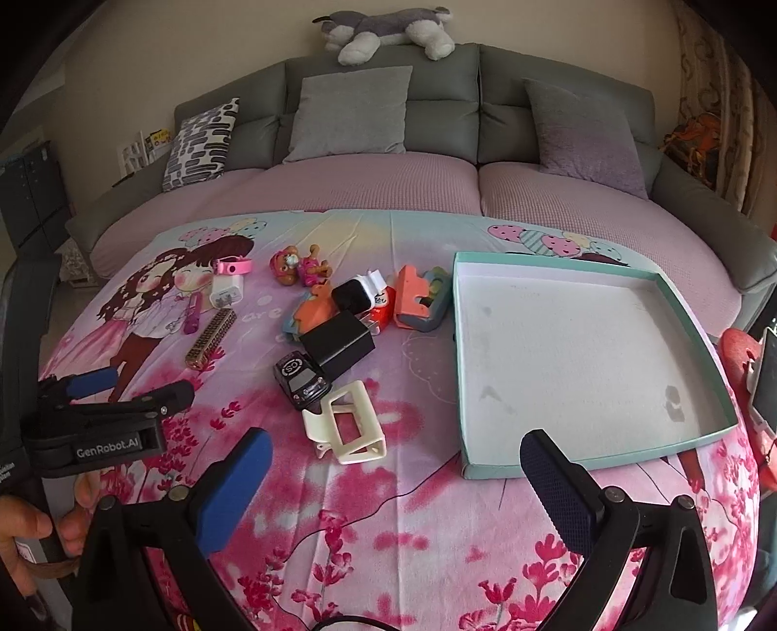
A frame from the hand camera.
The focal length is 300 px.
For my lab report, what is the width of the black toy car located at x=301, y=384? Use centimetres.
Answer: 3.1 centimetres
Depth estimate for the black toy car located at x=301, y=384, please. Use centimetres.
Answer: 20.1 centimetres
